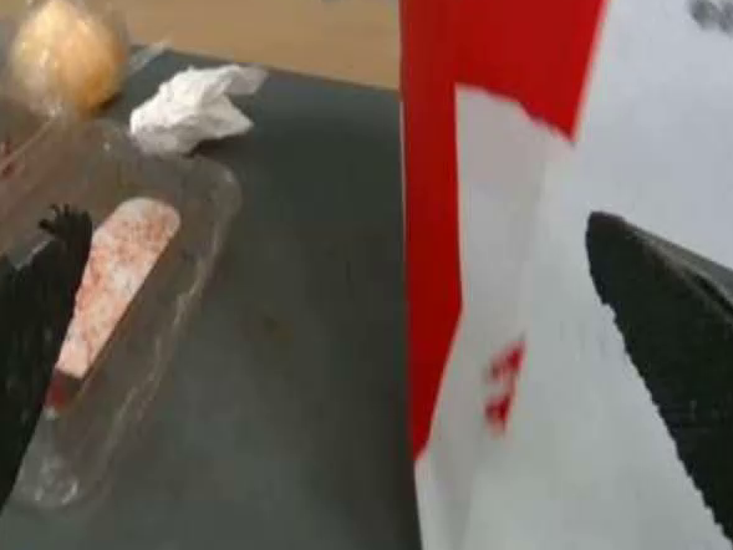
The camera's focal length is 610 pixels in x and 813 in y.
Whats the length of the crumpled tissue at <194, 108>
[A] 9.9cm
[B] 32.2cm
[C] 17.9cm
A
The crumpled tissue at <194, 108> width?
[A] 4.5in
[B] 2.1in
B
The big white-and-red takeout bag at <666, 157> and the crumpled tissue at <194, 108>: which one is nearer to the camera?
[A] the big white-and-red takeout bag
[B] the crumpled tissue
A
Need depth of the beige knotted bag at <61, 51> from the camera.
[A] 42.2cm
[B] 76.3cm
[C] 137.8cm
A
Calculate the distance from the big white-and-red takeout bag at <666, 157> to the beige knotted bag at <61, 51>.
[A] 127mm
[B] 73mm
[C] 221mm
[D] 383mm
D
